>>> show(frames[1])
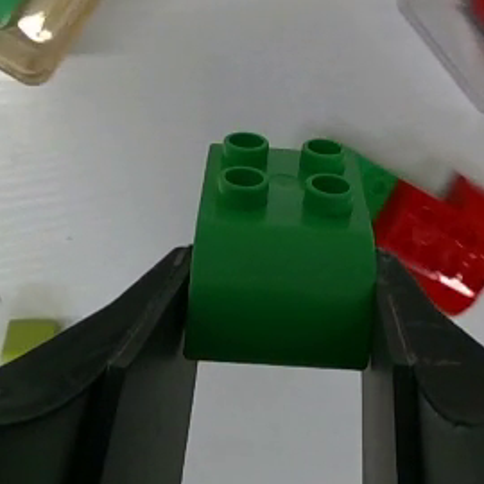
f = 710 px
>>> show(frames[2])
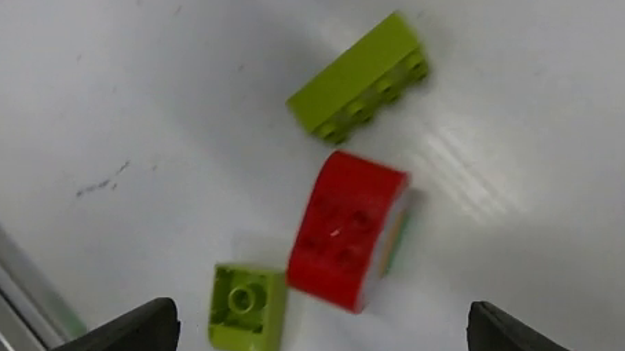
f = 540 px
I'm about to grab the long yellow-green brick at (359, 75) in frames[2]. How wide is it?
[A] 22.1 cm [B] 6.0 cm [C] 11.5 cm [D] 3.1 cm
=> D
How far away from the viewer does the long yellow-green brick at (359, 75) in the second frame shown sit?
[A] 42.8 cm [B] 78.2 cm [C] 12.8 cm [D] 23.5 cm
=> D
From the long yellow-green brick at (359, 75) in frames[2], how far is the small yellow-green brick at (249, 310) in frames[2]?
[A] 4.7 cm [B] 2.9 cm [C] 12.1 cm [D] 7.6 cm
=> C
